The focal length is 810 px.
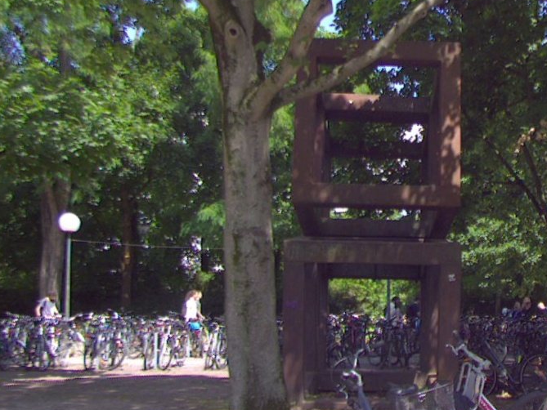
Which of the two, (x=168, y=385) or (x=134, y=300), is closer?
(x=168, y=385)

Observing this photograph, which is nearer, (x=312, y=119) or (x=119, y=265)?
(x=312, y=119)

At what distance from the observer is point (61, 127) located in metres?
13.5

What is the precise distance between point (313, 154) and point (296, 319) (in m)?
3.43

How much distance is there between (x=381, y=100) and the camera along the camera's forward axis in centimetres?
1280

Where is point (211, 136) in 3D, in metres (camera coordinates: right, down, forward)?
(-2.36, -2.59, 33.62)

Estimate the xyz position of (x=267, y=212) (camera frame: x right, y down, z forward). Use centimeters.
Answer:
(-3, 7, 704)

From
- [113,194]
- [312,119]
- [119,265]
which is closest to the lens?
[312,119]

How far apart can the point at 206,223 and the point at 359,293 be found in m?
9.94

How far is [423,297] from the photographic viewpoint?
3959cm

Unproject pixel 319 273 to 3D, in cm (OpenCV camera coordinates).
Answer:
(83, 117, 1445)

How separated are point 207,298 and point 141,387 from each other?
75.1ft

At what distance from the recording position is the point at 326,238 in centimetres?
1005

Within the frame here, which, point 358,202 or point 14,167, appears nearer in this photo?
point 358,202

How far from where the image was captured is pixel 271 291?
7109 mm

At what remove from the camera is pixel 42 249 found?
31.1 meters

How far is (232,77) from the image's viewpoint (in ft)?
22.6

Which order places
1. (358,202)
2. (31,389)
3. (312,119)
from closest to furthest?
(358,202), (312,119), (31,389)

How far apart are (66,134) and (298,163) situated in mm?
4581

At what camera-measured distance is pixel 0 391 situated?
13855mm

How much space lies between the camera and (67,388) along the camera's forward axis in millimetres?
14243

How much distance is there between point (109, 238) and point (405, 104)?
34.3 metres

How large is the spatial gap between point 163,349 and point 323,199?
8905 millimetres
